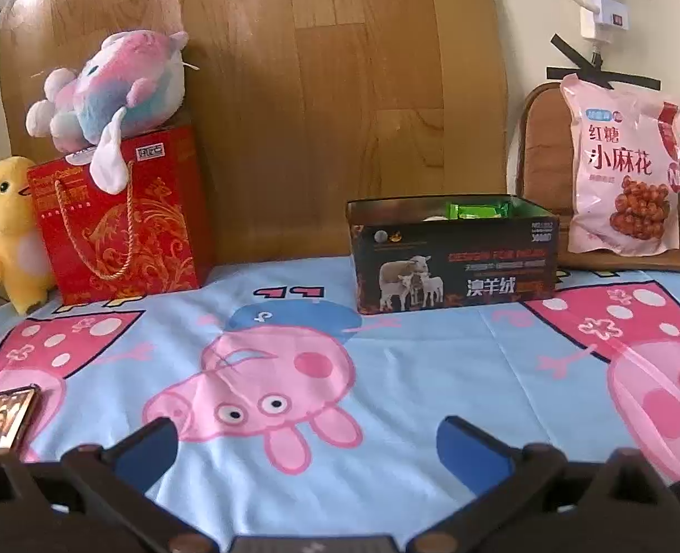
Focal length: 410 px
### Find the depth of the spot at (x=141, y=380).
About 30.2 centimetres.

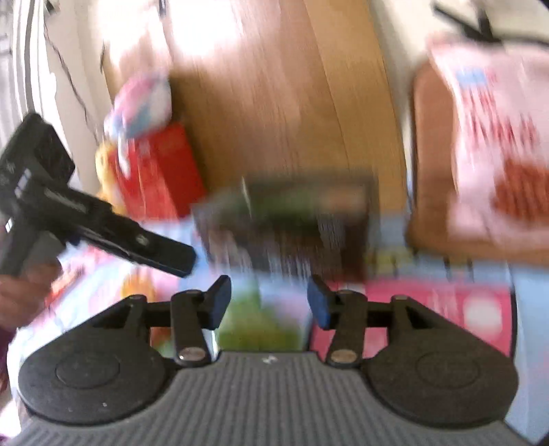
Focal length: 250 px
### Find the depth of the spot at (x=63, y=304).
About 32.5 centimetres.

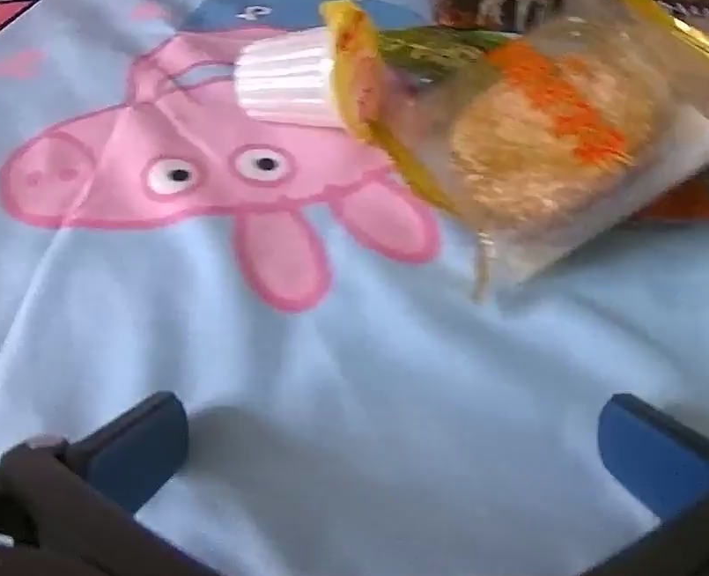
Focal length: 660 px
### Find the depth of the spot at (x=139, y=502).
About 11.7 centimetres.

